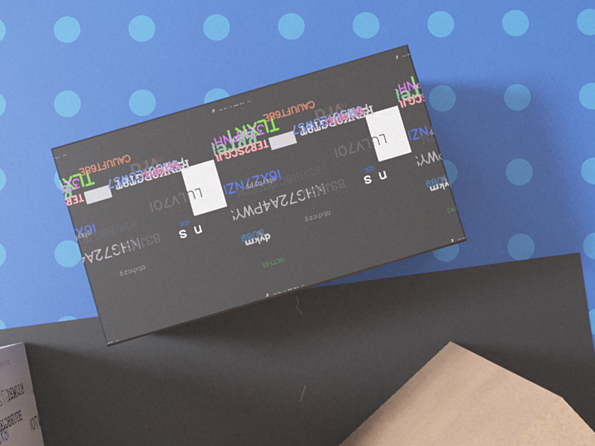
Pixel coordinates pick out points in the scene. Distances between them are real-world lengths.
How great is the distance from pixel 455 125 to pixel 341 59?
56 millimetres

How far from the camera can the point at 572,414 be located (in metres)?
0.23

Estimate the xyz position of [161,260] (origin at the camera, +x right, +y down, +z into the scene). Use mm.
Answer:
(-48, 13, 337)

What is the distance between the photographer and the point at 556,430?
0.762 ft

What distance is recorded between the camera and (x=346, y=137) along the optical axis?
33.9cm

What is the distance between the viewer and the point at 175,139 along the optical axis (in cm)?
33.9

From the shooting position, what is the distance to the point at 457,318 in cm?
40.3

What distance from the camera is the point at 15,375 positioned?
1.254 feet

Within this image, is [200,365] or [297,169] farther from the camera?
[200,365]

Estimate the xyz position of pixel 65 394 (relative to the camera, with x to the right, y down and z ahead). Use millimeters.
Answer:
(-97, 72, 402)

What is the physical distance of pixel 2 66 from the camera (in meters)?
0.41

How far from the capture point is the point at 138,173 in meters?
0.34

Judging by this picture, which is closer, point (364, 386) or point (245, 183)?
point (245, 183)

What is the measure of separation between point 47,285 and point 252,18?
14.2 cm

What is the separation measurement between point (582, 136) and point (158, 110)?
0.18m

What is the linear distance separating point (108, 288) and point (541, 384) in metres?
0.18
